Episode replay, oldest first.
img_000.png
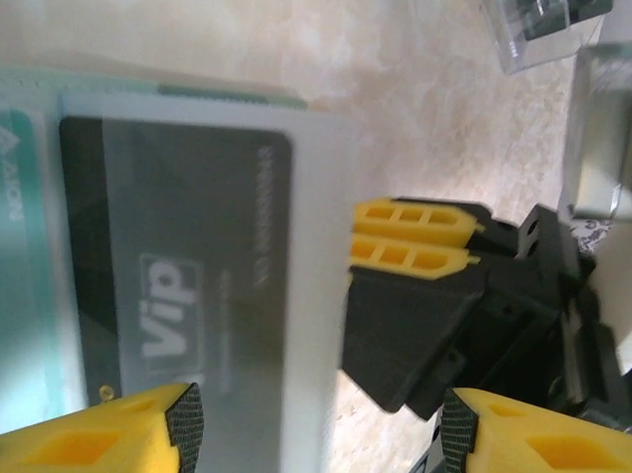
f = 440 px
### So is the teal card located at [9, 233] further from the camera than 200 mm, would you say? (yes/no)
no

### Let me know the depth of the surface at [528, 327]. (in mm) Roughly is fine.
123 mm

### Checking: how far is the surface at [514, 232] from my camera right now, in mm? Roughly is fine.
162 mm

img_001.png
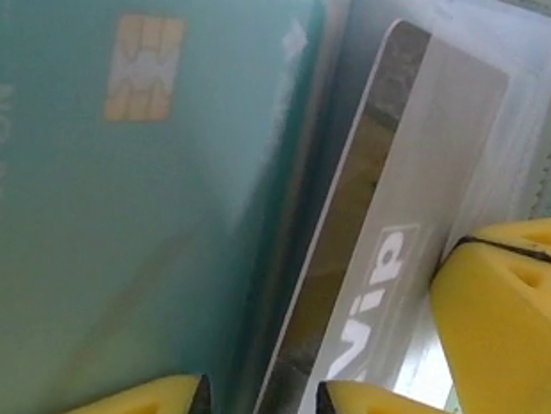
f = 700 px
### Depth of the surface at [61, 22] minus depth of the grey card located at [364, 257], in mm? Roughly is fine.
-42 mm

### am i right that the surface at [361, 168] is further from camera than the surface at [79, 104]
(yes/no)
yes

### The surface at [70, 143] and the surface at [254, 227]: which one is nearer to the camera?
the surface at [70, 143]

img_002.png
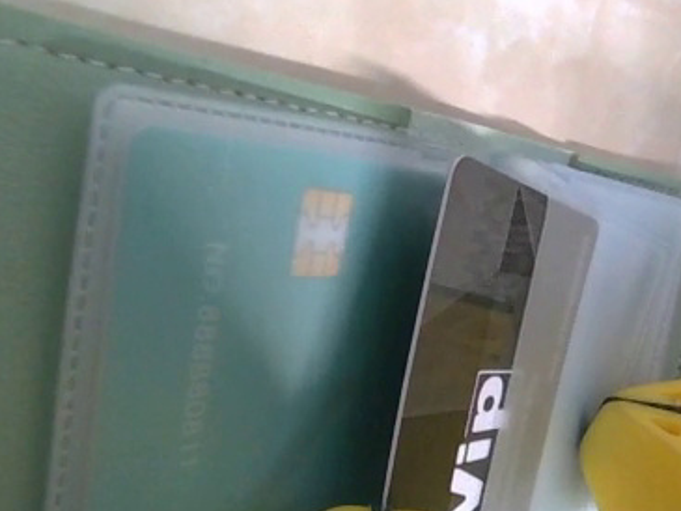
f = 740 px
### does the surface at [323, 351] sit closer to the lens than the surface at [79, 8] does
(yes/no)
no

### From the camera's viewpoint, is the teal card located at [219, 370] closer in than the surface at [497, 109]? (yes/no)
yes

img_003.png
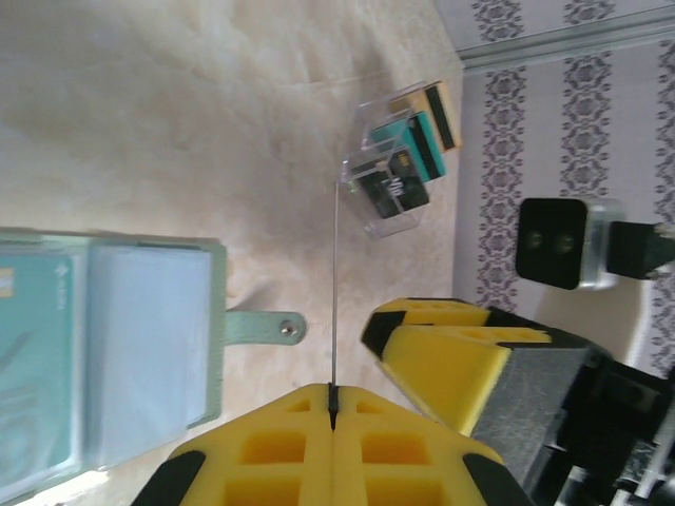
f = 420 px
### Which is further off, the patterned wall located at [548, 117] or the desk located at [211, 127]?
the patterned wall

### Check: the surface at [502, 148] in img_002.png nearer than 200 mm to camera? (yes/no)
yes

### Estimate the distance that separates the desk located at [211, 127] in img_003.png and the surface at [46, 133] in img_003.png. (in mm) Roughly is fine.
92 mm

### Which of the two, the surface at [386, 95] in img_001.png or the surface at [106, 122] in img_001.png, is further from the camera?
the surface at [386, 95] in img_001.png

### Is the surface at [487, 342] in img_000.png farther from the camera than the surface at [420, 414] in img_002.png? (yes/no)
yes

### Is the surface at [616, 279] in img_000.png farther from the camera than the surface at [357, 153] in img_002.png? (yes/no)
yes

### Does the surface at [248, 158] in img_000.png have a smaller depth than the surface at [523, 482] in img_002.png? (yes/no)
yes

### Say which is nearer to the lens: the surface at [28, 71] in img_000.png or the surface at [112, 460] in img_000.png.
the surface at [112, 460] in img_000.png

